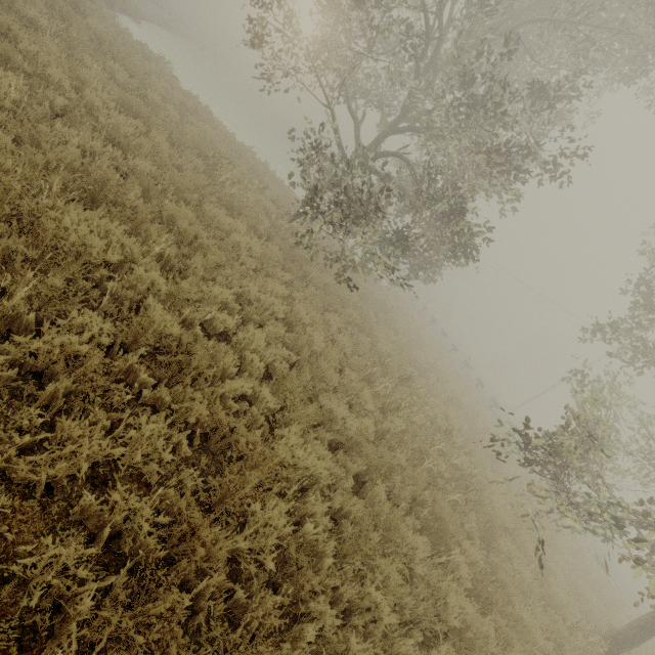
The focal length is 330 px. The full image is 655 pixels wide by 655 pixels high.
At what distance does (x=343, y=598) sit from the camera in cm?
364

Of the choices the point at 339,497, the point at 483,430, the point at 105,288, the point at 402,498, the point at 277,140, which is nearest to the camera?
the point at 105,288

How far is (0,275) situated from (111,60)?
10125mm

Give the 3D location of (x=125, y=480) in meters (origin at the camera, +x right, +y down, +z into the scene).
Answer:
(-1.80, 1.37, 2.92)

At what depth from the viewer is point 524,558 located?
8.21m

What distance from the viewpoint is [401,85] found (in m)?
9.88

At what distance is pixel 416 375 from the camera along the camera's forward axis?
13.3 metres

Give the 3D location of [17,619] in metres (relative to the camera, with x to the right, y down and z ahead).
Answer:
(-1.87, 1.77, 1.98)

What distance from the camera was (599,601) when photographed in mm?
10602

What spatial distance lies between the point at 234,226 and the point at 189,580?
6784 mm

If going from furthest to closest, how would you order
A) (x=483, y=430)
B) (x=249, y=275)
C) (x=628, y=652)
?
(x=483, y=430) → (x=628, y=652) → (x=249, y=275)

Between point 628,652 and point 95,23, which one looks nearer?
point 628,652

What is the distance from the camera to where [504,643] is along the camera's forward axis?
16.7ft

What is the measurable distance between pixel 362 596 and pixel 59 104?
8847 millimetres

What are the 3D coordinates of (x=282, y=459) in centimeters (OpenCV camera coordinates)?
(-53, 157, 392)

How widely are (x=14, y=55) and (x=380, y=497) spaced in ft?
30.0

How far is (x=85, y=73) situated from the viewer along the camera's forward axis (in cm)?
675

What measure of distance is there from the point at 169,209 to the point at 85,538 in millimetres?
5475

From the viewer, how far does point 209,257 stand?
18.5ft

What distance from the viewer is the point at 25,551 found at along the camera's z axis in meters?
2.18

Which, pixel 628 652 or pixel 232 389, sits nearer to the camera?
pixel 232 389

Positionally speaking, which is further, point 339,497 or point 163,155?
point 163,155
